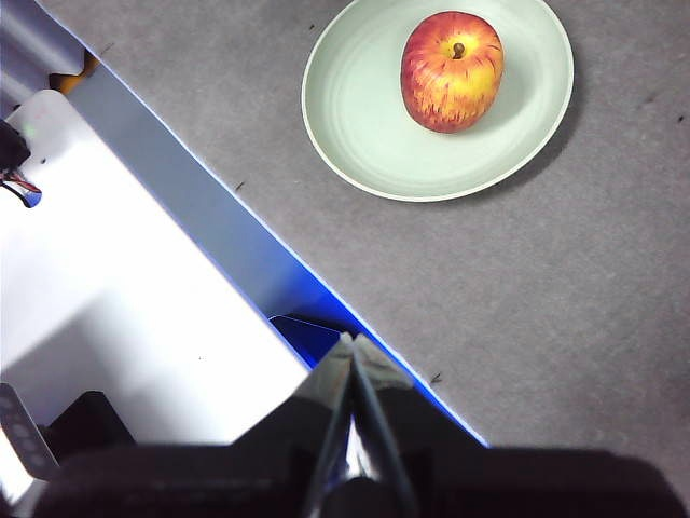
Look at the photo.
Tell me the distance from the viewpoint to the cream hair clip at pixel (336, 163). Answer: There isn't a cream hair clip in this view.
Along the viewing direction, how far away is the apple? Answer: ~31.1 cm
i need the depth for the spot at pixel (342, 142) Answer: ~38.4 cm
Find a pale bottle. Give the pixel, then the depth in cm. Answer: The camera can't see the pale bottle from here.
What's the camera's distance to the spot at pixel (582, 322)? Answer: ~31.6 cm
